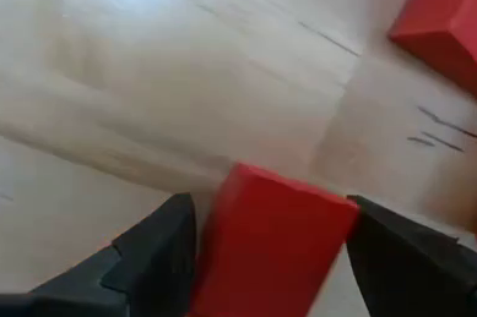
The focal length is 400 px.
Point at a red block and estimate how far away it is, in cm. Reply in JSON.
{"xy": [280, 224], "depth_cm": 8.9}
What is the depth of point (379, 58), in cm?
10.4
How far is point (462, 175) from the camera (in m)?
0.114
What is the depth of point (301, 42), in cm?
10.1
